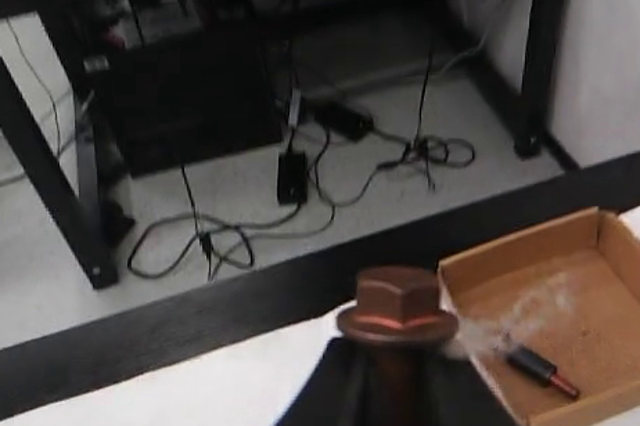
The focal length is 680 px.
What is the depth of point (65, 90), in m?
2.085
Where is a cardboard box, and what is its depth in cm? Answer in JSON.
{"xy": [629, 385], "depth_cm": 47.2}
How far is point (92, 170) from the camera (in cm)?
173.9
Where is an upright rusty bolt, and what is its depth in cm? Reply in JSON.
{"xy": [396, 307], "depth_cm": 10.8}
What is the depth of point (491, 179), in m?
1.721
